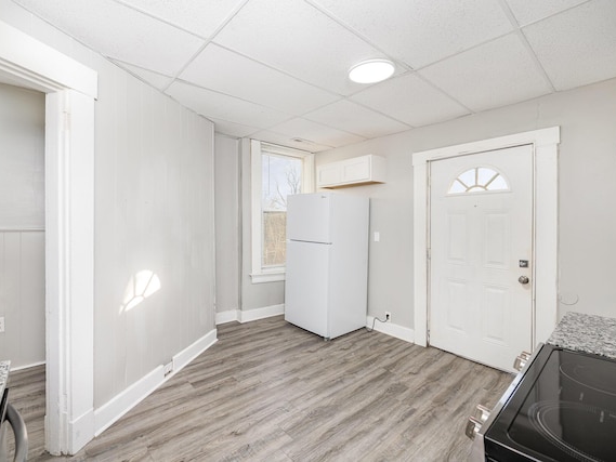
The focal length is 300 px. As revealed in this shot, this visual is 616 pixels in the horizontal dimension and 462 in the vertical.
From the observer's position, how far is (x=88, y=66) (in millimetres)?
1711

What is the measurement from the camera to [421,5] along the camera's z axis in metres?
1.42

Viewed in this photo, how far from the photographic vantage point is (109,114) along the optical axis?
187 centimetres

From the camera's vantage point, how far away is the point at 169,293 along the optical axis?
2444mm

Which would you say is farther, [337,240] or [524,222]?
[337,240]

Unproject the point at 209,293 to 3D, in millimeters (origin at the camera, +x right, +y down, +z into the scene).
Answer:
(-1017, 648, 3086)

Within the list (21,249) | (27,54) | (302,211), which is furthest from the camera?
(302,211)

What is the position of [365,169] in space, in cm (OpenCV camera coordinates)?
(65, -70, 344)

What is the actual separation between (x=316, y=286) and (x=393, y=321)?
96 cm

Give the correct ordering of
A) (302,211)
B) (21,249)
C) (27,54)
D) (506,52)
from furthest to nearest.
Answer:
1. (302,211)
2. (21,249)
3. (506,52)
4. (27,54)

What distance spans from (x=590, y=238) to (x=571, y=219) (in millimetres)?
180

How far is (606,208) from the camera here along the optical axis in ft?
7.13

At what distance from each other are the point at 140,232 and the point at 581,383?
2363 mm

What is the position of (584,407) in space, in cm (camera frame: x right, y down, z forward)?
(65, 41, 72)

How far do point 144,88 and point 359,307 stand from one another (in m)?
3.01

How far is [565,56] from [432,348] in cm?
260

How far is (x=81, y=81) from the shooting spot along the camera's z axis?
166cm

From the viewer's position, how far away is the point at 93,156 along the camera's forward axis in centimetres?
174

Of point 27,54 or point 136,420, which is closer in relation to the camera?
point 27,54

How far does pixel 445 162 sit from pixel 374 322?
1953 mm

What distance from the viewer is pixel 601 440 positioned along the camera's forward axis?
0.61 metres

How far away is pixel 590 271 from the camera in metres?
2.24

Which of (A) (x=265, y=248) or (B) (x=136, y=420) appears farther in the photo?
(A) (x=265, y=248)
